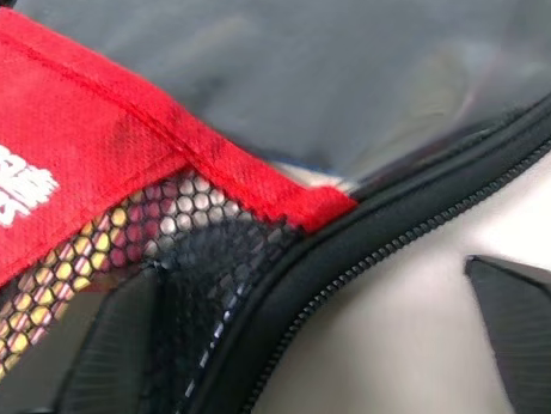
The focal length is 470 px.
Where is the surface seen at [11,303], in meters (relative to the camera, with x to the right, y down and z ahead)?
(-0.055, 0.020, 0.096)

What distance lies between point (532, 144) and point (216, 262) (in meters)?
0.076

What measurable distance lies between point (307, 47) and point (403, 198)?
4.9 cm

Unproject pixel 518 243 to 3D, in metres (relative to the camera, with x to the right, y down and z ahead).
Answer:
(0.055, 0.008, 0.106)

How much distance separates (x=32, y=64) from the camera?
125 mm

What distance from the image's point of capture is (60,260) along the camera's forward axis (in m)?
0.098

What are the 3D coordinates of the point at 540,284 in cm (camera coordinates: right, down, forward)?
(4.4, 1.3, 7.9)

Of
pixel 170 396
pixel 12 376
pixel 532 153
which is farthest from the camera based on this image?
pixel 532 153

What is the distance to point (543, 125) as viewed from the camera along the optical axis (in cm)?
10.8

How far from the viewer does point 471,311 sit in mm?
102

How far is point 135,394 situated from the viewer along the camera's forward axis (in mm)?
82

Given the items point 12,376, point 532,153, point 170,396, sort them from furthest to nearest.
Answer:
point 532,153, point 170,396, point 12,376

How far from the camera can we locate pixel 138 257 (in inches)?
3.88

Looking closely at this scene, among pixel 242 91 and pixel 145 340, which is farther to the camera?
pixel 242 91

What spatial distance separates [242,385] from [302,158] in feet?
0.164

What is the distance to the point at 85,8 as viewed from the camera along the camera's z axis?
13.9 cm

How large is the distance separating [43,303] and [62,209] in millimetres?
20

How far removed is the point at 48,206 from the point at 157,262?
0.028 meters

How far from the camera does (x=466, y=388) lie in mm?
96

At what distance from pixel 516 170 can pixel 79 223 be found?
9.9 cm

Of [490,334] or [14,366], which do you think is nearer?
[14,366]

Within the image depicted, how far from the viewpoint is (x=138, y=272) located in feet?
0.306
